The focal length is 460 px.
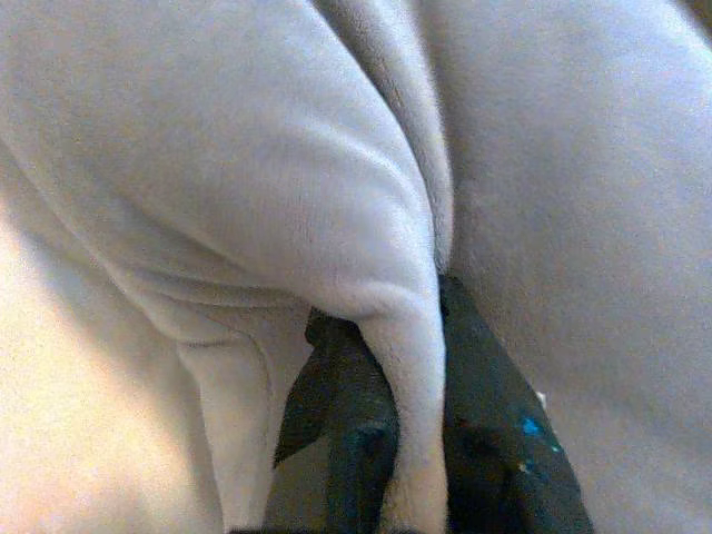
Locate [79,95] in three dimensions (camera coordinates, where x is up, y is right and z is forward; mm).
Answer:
(30, -47, 75)

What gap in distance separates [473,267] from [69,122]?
0.08 meters

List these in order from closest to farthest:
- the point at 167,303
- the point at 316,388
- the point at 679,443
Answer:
the point at 316,388
the point at 679,443
the point at 167,303

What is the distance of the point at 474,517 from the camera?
0.188ft

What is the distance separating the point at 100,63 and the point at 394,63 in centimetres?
4.8

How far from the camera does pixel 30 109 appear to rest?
7.9 centimetres

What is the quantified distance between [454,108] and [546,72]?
19 millimetres

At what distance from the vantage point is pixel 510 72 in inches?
3.28

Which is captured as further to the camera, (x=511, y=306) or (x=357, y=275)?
(x=511, y=306)

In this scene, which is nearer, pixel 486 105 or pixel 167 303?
pixel 486 105

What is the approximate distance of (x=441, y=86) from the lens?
0.271 feet

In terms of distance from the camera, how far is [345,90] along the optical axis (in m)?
0.07

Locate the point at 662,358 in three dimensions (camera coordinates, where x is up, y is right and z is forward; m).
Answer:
(-0.016, 0.054, 0.082)

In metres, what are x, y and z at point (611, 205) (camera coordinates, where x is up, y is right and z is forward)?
(0.012, 0.046, 0.083)

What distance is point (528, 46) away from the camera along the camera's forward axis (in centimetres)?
8.3

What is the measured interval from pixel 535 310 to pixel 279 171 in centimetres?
5.4

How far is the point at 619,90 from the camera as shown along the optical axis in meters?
0.08

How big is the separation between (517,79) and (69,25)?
0.08 m

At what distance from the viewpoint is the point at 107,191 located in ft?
0.27

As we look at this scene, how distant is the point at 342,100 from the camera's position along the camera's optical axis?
6.9cm

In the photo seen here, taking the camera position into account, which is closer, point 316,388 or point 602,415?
point 316,388

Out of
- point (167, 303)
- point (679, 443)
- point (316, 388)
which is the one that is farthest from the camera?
point (167, 303)

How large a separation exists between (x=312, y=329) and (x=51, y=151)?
5.9 cm
